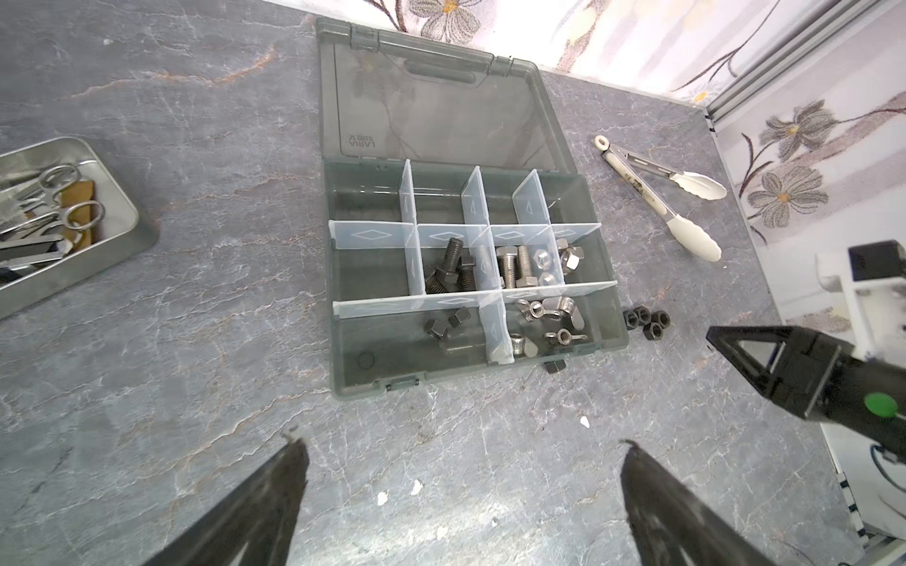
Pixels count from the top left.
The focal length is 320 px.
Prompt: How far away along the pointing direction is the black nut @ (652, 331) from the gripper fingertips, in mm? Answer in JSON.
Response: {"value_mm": 267}

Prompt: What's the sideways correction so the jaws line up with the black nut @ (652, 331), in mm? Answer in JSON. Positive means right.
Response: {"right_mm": 245}

